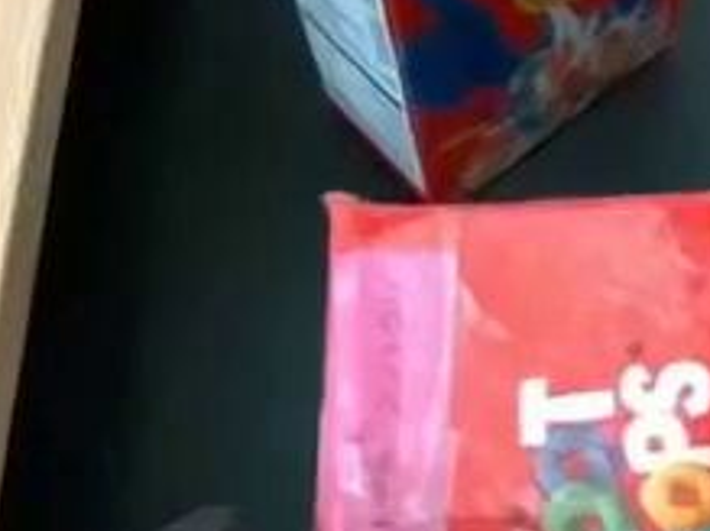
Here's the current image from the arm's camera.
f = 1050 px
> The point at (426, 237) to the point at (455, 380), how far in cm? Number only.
1.5
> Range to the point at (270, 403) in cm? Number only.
22.6
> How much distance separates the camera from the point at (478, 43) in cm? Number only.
19.4
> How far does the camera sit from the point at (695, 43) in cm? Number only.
24.9
